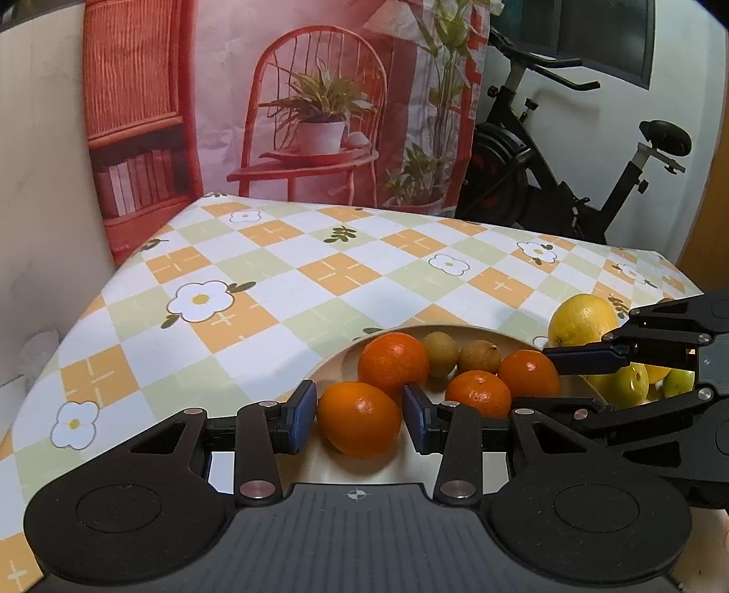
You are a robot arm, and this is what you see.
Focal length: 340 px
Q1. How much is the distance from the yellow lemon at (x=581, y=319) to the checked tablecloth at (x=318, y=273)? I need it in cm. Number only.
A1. 22.0

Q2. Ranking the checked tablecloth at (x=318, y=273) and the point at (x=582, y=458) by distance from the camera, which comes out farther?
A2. checked tablecloth at (x=318, y=273)

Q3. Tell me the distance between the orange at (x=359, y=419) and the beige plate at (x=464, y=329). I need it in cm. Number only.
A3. 10.7

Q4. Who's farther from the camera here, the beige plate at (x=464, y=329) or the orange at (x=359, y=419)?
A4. beige plate

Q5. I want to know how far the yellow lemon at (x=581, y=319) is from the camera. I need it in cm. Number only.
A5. 20.3

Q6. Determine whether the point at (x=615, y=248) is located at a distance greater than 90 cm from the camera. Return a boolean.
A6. false

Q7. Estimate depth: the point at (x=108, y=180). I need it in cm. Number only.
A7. 46.4

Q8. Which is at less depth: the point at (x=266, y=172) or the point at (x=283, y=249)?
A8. point at (x=283, y=249)

